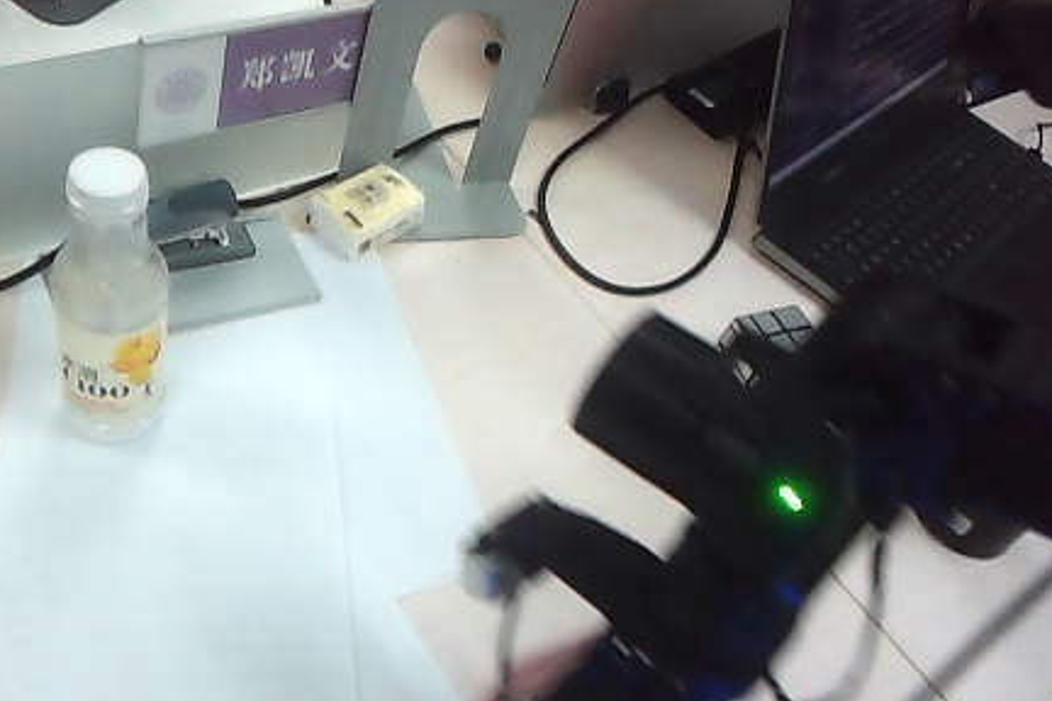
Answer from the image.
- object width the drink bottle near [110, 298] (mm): 67
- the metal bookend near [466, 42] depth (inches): 42.1
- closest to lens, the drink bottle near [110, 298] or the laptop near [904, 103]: drink bottle
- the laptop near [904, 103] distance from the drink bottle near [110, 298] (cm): 81.5
